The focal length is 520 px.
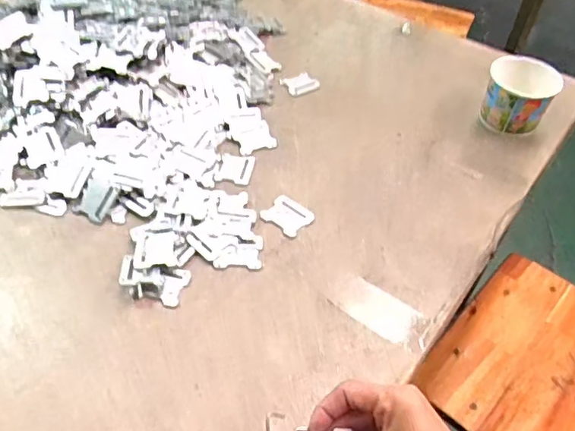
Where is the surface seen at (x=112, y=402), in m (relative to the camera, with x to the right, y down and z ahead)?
(-0.154, 0.165, 0.456)

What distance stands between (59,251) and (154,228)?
10.4cm

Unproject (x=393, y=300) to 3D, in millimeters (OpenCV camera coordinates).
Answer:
(110, 88, 536)

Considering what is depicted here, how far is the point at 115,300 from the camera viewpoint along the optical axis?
0.524 m

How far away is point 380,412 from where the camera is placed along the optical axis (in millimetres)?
343

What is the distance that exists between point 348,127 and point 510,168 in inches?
8.73

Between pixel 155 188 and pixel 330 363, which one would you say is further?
pixel 155 188

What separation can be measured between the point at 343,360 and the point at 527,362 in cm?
32.0

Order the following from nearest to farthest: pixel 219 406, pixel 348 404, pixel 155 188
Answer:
1. pixel 348 404
2. pixel 219 406
3. pixel 155 188

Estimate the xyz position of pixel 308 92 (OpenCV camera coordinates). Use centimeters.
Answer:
(3.1, -18.7, 78.2)

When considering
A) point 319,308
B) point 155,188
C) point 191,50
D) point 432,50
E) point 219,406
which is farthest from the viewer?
point 432,50

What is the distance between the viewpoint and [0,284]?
0.531 metres

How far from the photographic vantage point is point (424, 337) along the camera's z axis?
508 mm

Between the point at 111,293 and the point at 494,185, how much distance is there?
0.477 metres

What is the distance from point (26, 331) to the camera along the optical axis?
49.9 cm

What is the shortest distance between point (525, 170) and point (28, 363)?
24.25 inches

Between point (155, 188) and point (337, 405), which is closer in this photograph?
point (337, 405)

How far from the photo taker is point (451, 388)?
0.643 m

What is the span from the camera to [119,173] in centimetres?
61.2

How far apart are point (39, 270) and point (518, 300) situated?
622mm

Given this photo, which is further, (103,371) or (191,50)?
(191,50)

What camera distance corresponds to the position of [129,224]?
59.4 cm

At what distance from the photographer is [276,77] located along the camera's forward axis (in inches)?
31.30
